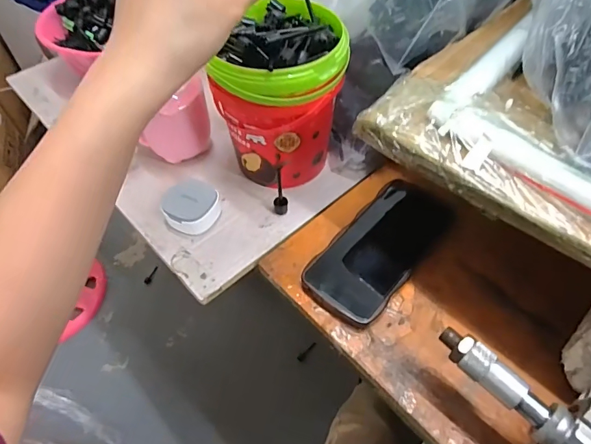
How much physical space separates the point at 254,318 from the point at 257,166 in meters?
0.737

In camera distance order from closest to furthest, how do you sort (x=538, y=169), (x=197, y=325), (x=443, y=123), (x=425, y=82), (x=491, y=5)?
(x=538, y=169)
(x=443, y=123)
(x=425, y=82)
(x=491, y=5)
(x=197, y=325)

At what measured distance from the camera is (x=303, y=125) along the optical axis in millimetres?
392

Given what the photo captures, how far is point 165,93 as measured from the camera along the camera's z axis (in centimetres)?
23.3

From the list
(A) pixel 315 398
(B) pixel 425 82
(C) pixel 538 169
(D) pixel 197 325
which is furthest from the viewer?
(D) pixel 197 325

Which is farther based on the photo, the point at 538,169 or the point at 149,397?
the point at 149,397

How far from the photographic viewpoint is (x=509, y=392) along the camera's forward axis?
0.261 m

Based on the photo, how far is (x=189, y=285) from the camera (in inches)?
15.55

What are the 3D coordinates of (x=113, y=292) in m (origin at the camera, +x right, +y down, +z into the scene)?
(-0.524, 0.203, 1.195)

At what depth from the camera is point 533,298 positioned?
0.374m

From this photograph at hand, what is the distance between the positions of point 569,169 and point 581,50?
0.256ft

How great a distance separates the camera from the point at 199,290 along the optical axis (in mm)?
394

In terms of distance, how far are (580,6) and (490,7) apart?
137 mm

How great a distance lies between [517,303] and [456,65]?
8.81 inches

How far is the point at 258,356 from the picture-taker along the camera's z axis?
3.538 feet

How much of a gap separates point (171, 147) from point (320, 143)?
0.572ft

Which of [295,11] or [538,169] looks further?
[295,11]

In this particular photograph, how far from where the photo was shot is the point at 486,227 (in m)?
0.416

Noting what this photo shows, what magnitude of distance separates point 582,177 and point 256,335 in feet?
3.100

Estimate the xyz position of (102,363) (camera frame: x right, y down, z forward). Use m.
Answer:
(-0.497, 0.365, 1.063)

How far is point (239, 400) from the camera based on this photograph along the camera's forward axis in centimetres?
103.8

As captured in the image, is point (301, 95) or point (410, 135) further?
point (301, 95)

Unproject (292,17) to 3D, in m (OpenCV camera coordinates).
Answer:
(-0.003, -0.200, 0.407)
